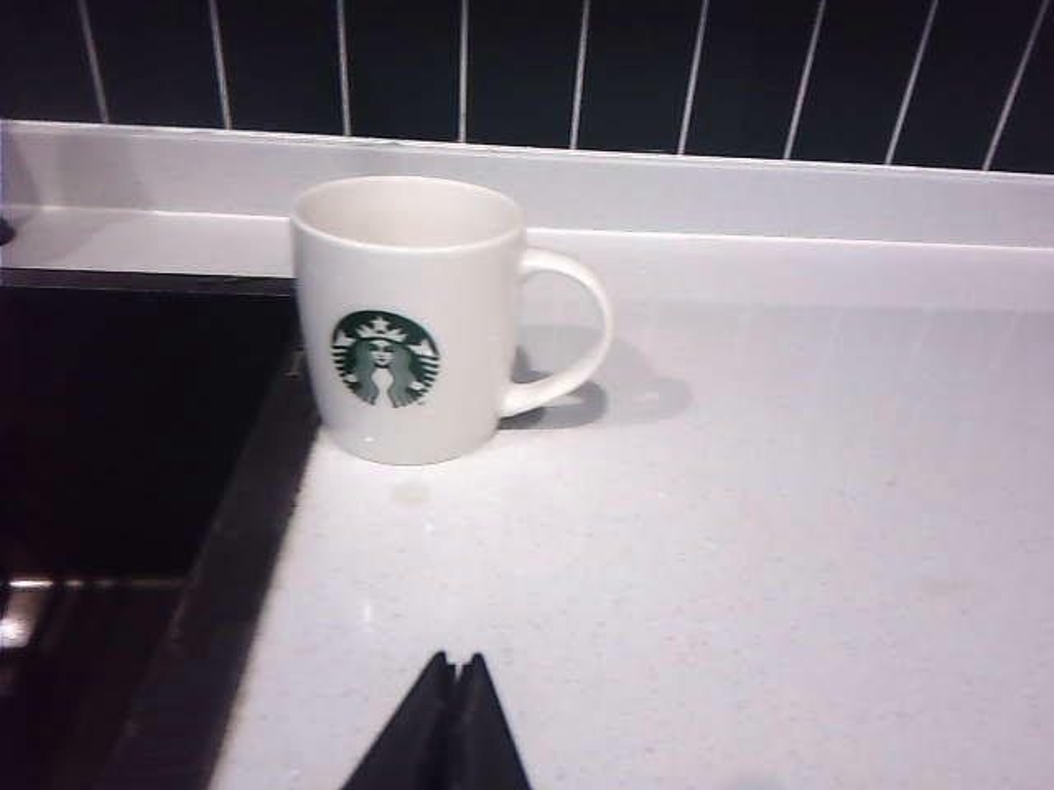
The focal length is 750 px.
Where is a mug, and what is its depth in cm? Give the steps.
Position in the image: (410, 315)
Opposite edges: (304, 334), (603, 289)
Size in the image = sqrt((603 - 304)^2 + (334 - 289)^2) = 302 px
Physical size: about 11.3 cm
Distance from the camera = focal length * physical size / size in the image = 750 * 11.3 / 302 = 28.1 cm
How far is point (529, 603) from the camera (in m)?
0.238
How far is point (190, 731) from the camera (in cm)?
18.7
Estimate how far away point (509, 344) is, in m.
0.291
